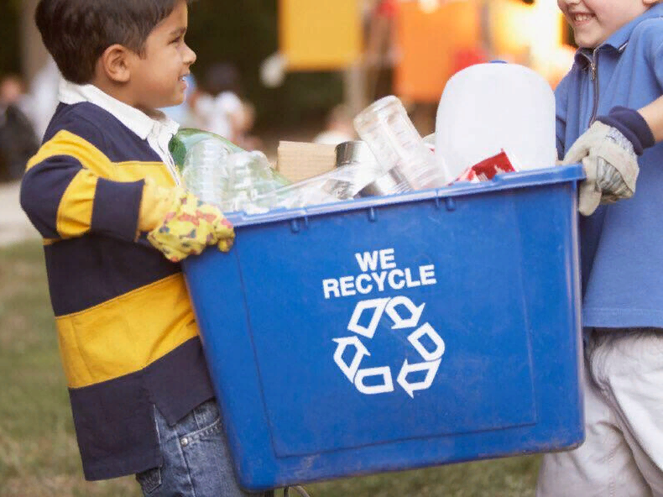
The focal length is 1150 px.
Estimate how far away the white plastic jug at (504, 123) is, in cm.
217.0
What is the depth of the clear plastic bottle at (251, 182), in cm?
227.5
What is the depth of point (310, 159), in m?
2.375
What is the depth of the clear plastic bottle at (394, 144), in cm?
212.7
